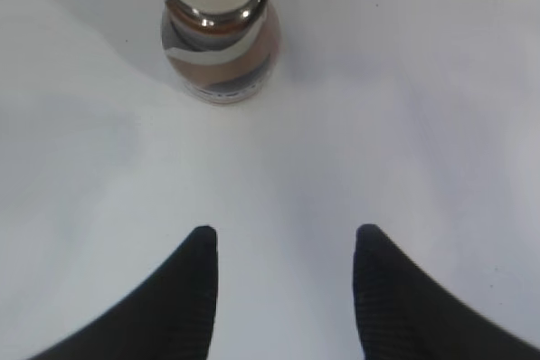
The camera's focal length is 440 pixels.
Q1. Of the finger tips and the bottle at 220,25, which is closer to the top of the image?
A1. the bottle at 220,25

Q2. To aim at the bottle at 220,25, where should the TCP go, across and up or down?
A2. left 2.3 cm / up 5.4 cm

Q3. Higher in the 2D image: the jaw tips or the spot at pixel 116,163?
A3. the spot at pixel 116,163

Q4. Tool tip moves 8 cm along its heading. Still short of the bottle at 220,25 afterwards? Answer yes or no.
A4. no

